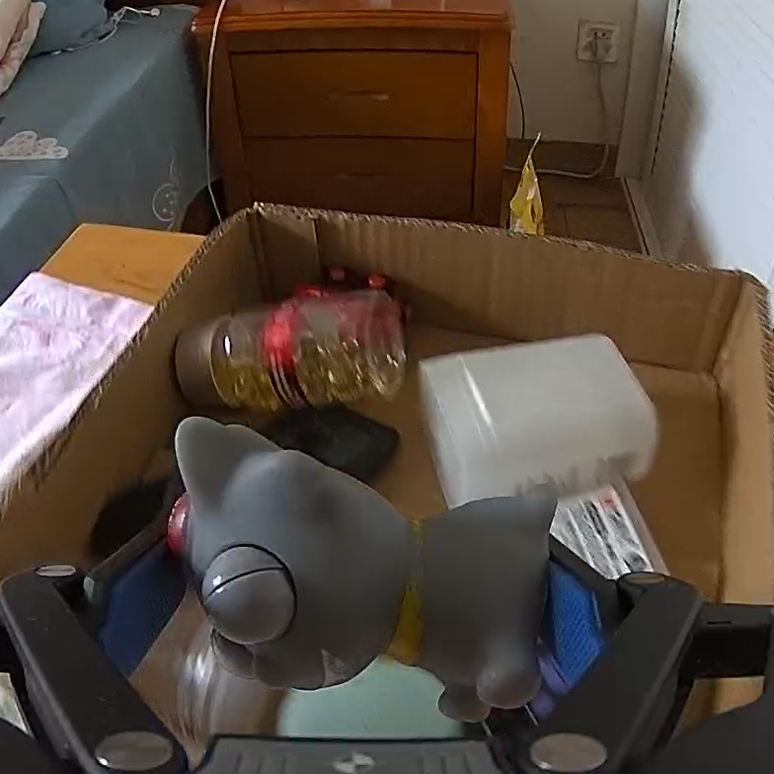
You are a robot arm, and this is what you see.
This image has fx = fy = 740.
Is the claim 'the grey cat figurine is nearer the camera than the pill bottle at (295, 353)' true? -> yes
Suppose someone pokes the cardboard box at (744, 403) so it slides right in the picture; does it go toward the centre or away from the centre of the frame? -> away from the centre
